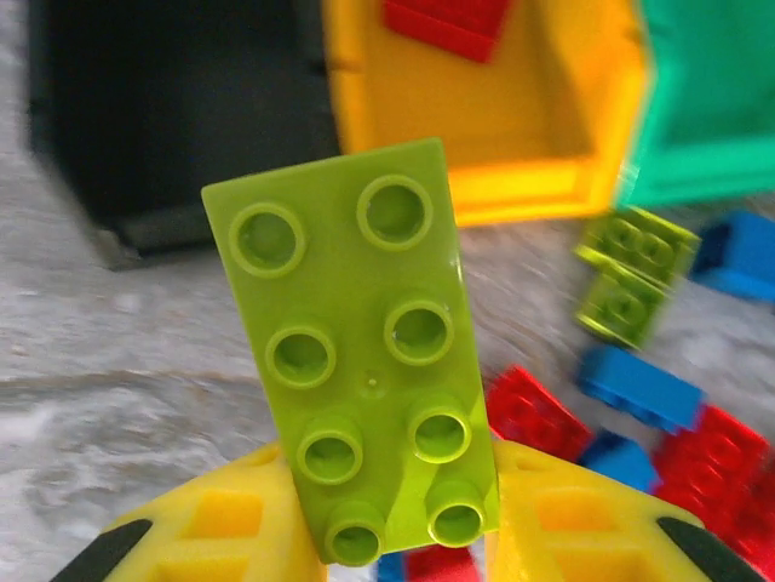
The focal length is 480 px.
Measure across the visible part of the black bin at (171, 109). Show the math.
Physical size ~ 11.7 cm
Edges: (29, 134), (334, 134)
Apparent size = 334 - 29 = 305 px
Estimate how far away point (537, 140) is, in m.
0.258
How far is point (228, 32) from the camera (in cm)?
26.6
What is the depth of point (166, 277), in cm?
25.2
